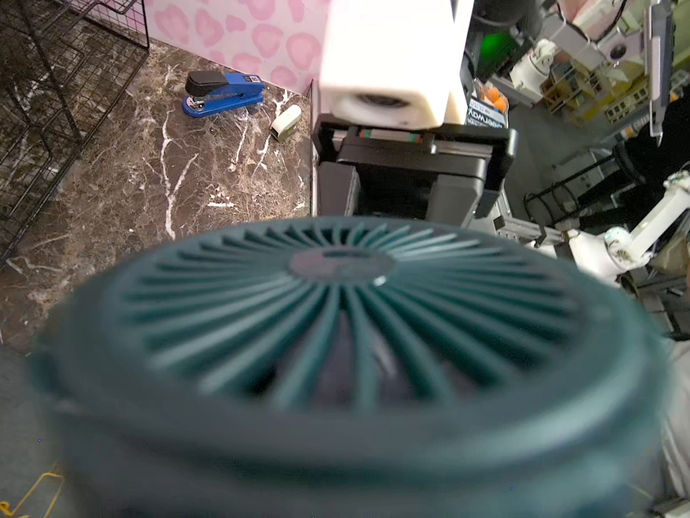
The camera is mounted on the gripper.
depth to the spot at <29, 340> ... 310 millimetres
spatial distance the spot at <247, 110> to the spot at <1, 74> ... 328 millimetres
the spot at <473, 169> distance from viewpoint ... 130 millimetres
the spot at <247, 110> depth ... 547 millimetres
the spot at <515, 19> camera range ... 149 millimetres
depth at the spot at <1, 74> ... 386 millimetres
